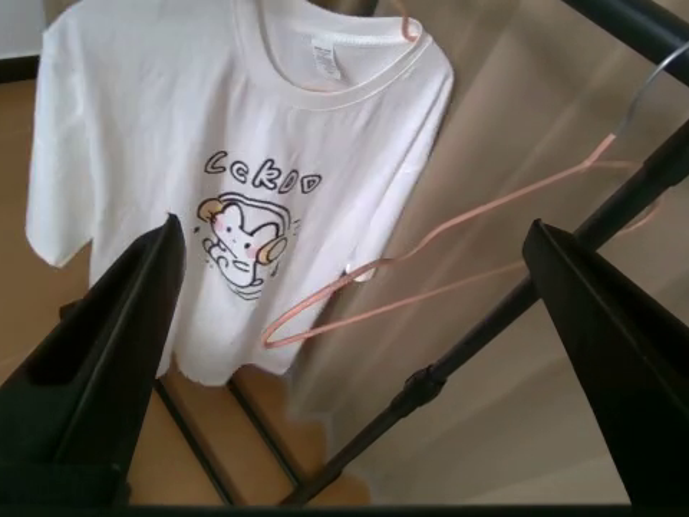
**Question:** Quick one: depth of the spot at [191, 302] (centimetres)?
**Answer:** 74.9 centimetres

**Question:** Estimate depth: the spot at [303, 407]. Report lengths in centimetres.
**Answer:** 124.7 centimetres

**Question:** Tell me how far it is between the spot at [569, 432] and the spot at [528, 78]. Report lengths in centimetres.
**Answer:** 47.5 centimetres

